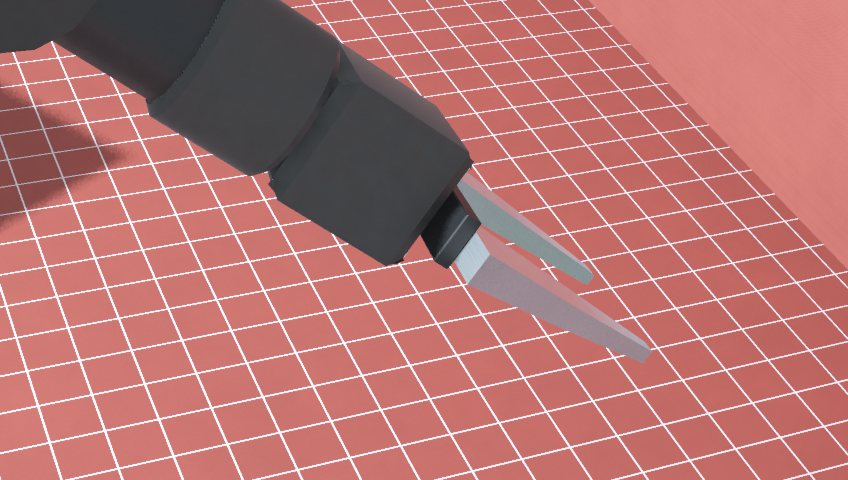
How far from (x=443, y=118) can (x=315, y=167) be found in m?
0.060

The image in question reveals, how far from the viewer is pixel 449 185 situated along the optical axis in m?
0.513

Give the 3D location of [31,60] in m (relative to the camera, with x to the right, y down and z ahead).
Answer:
(-0.257, -0.117, 1.040)

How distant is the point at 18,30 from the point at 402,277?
17.53 inches

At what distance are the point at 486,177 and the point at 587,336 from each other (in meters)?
0.464

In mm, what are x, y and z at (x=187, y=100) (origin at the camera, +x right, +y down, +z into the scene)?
(-72, -43, 486)

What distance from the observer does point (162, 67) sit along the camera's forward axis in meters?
0.483

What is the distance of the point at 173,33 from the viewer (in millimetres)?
479

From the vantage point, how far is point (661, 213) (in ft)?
3.158

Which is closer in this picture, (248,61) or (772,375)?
(248,61)

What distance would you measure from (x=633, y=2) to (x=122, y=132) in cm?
37.0

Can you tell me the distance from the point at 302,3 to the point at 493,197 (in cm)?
57.2

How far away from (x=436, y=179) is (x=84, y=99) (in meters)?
0.549

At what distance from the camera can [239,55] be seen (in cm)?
48.3

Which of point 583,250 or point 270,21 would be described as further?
point 583,250

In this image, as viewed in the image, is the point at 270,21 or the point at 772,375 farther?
the point at 772,375

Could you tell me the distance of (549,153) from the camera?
3.295 ft

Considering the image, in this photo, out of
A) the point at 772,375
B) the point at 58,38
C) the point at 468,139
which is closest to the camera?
the point at 58,38

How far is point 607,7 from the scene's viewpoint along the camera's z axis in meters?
1.147

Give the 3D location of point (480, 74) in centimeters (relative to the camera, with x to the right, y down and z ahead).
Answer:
(3.8, -11.2, 107.4)

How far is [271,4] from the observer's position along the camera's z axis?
49.6 centimetres

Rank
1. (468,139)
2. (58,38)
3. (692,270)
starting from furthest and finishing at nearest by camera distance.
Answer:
1. (468,139)
2. (692,270)
3. (58,38)

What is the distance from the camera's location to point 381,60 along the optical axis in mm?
1078
